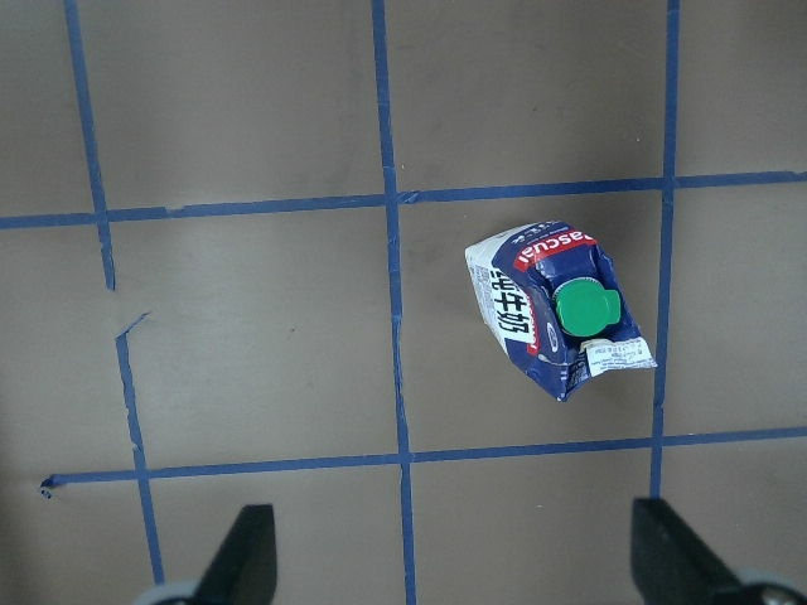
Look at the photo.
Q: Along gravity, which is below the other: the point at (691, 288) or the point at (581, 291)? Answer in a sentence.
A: It's the point at (691, 288).
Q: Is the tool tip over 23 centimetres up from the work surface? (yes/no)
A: yes
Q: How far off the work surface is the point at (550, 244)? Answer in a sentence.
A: It's 15.9 centimetres up.
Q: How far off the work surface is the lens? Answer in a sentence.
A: It's 50.4 centimetres up.
